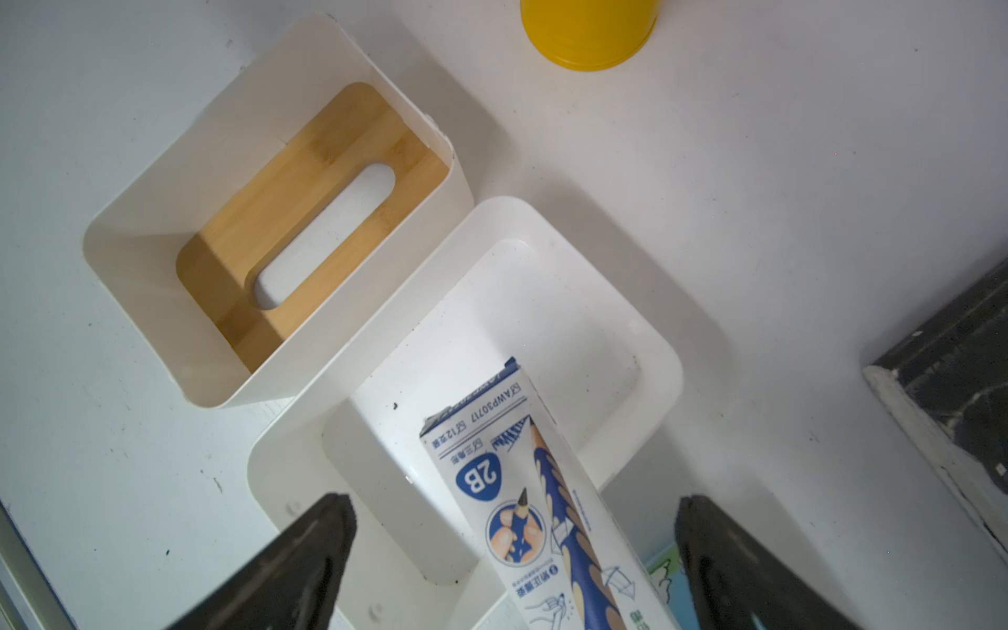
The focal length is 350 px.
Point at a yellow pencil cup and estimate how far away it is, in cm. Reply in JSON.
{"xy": [586, 33], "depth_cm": 20.6}
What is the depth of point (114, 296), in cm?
17.7
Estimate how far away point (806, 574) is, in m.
0.198
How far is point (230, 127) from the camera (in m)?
0.199
